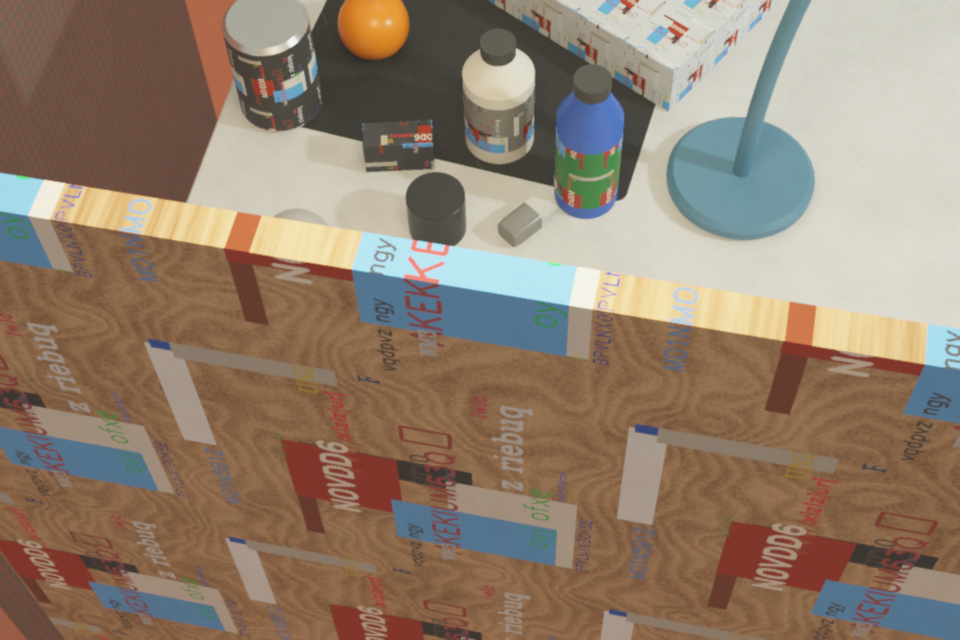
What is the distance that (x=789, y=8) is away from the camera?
3.754 ft

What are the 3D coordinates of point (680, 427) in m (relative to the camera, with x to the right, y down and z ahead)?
(0.095, 0.051, 0.713)

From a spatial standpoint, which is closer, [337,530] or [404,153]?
[337,530]

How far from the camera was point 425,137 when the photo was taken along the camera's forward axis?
1.302 metres

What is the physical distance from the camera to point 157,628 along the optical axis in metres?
1.157

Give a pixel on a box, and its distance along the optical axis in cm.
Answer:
[398, 146], 130.1 cm

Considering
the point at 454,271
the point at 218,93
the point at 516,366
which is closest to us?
the point at 454,271

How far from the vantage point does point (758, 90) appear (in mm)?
1210

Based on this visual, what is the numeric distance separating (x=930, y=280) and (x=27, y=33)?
0.949 meters

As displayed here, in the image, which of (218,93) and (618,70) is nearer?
(618,70)

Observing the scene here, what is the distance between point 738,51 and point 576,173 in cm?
25.2

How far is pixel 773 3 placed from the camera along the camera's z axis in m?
1.415

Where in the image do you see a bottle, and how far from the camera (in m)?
(588, 145), 1.212 m

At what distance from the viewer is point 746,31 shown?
1.400 m

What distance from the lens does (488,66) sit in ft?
4.101

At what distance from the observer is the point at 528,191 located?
131.7 centimetres

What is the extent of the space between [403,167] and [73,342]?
591mm

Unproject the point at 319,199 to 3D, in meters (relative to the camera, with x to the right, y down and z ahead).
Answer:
(-0.140, -0.105, 1.317)

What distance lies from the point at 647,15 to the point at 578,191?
193 mm
